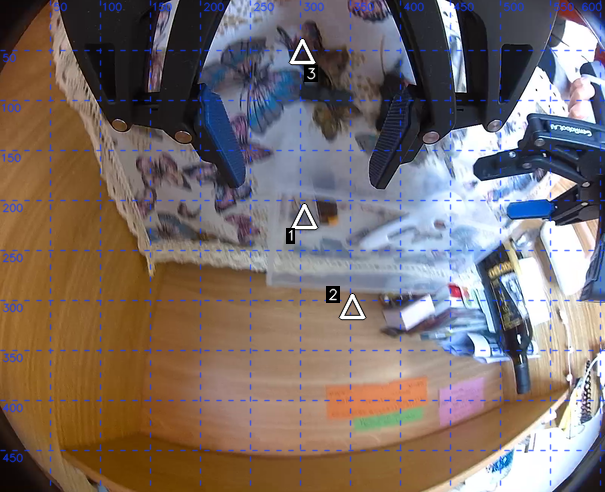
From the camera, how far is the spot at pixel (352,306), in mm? Estimated at 428 mm.
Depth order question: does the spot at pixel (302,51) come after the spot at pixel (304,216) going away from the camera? No
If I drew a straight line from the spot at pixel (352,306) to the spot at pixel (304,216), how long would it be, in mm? Close to 223 mm.
